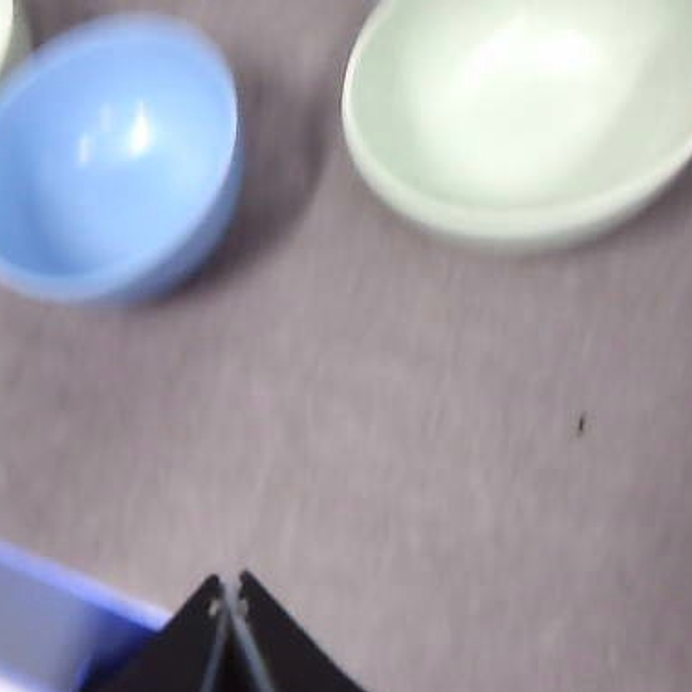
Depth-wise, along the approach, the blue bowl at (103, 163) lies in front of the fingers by 33 cm.
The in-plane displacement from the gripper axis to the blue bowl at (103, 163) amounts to 6 cm left and 5 cm up.
